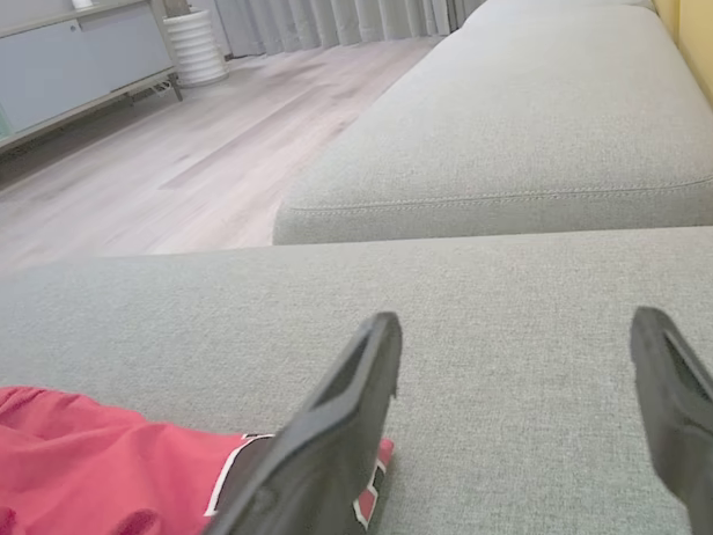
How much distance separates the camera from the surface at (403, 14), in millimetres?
Estimated at 3714 millimetres.
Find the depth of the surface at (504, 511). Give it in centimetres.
Roughly 22.1 centimetres.
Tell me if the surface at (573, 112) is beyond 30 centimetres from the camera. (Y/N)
Y
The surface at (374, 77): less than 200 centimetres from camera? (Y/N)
N
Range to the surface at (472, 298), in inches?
Its depth is about 14.2 inches.
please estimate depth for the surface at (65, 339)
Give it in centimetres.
The surface at (65, 339) sits about 46.6 centimetres away.
